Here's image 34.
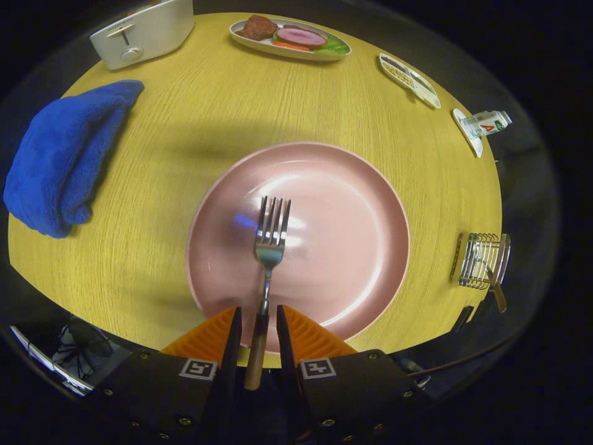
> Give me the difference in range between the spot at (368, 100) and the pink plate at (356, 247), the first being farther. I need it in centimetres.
3.1 cm
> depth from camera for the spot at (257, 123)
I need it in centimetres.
18.2 cm
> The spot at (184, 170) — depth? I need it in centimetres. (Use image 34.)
16.0 cm
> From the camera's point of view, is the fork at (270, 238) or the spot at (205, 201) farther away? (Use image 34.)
The fork at (270, 238)
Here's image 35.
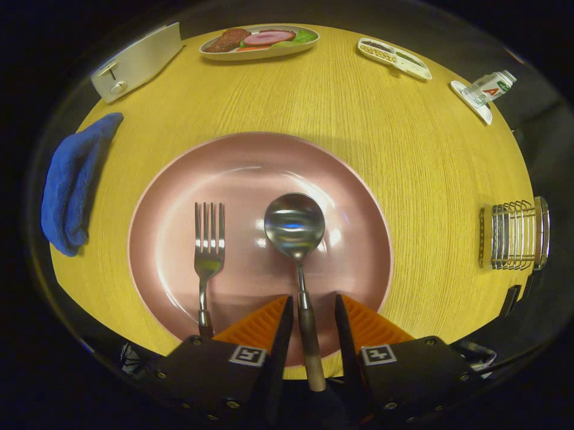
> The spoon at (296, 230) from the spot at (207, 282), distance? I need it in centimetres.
9.0 cm
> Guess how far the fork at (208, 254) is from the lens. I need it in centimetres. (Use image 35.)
14.6 cm
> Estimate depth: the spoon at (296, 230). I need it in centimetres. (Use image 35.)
13.4 cm
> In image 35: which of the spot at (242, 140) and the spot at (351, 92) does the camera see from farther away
The spot at (351, 92)
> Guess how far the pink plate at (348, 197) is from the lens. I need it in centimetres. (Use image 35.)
14.6 cm
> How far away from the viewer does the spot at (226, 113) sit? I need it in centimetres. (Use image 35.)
17.8 cm
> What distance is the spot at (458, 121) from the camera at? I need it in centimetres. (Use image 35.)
20.5 cm
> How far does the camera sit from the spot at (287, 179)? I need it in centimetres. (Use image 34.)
17.6 cm
